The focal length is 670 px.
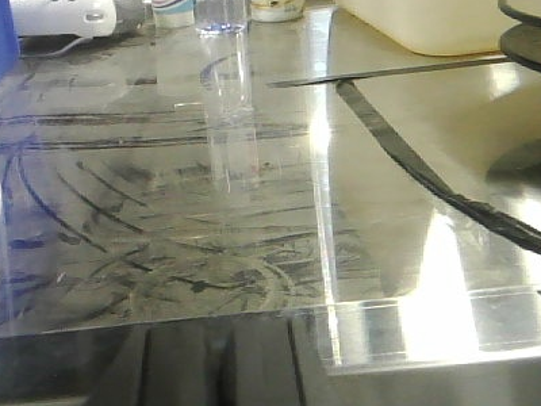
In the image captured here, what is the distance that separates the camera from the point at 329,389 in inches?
3.65

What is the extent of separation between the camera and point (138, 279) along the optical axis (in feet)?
0.954

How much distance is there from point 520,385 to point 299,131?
0.885 feet

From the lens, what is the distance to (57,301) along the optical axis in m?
0.277

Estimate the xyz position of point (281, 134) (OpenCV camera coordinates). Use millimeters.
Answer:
(8, -46, 454)

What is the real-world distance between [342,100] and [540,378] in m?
0.326

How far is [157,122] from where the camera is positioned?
0.489 m

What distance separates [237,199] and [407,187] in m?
0.092

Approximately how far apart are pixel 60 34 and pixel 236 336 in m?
0.661

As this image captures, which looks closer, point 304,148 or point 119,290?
point 119,290

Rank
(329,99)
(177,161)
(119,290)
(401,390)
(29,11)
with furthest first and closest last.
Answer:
(29,11)
(329,99)
(177,161)
(119,290)
(401,390)

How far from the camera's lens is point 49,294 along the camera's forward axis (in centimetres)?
28.3

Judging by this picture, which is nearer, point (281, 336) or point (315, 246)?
point (281, 336)

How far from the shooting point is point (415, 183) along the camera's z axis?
37.0 centimetres

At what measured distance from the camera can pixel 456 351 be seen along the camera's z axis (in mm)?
215

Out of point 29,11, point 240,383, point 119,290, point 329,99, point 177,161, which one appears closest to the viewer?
point 240,383

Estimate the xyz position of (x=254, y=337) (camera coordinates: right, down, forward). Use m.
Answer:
(-0.002, 0.021, 0.101)

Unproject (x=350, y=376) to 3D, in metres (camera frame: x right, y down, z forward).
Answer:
(0.024, 0.053, 0.206)

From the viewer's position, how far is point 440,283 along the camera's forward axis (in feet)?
0.918

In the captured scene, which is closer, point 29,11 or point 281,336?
point 281,336

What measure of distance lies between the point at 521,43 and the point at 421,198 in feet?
0.395

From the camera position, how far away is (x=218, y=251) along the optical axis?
31.1cm

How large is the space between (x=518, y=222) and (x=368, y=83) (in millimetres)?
250
